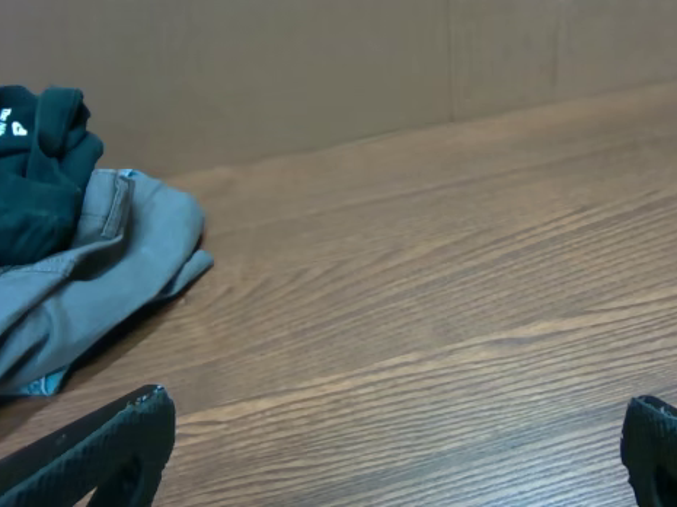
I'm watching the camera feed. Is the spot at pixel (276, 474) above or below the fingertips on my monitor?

below

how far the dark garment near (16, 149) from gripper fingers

~36.3 centimeters

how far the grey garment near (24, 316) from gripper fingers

~29.7 centimeters

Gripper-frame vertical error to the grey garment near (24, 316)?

9.2 centimeters down

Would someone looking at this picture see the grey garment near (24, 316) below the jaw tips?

no

